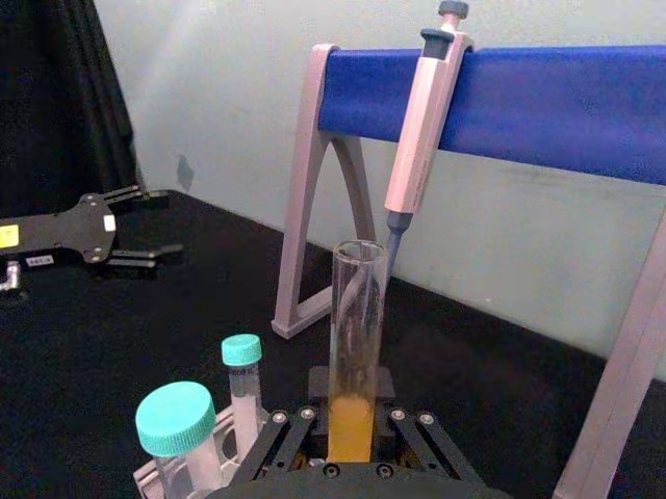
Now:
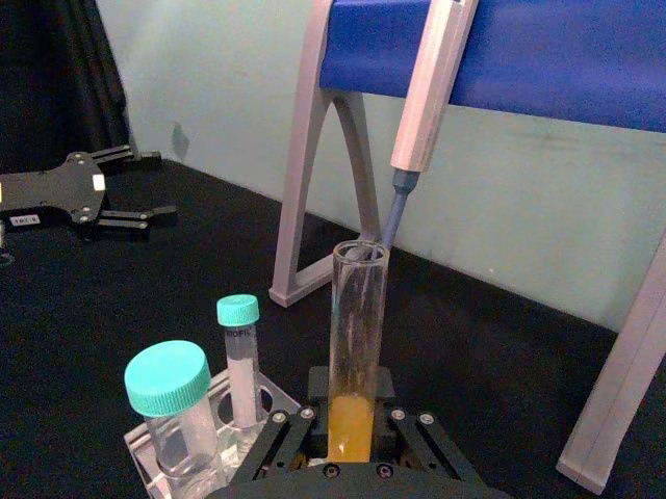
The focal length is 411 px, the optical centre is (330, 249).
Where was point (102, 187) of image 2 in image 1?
[113, 227]
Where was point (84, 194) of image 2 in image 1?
[96, 235]
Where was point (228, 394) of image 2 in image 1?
[232, 430]
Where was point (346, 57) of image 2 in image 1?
[342, 103]
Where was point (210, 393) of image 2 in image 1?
[215, 429]
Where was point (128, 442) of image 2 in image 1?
[137, 479]
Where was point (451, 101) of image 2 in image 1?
[440, 146]
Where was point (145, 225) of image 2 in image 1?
[153, 263]
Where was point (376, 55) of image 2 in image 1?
[370, 103]
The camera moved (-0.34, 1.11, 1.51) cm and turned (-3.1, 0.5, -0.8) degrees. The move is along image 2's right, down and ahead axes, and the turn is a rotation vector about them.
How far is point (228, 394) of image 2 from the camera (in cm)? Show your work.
Match in image 1: (232, 430)
Lens distortion: small
With the camera's turn undone = (232, 430) rotated by (3.1, -0.5, 0.8) degrees = (228, 403)
Disparity in y = 403 - 394 = 9 px, too small to triangulate
Depth ~ 22.9 cm
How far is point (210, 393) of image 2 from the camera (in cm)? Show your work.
Match in image 1: (215, 429)
Lens distortion: small
With the camera's turn undone = (215, 429) rotated by (3.1, -0.5, 0.8) degrees = (211, 402)
Disparity in y = 402 - 393 = 9 px, too small to triangulate
Depth ~ 22.5 cm
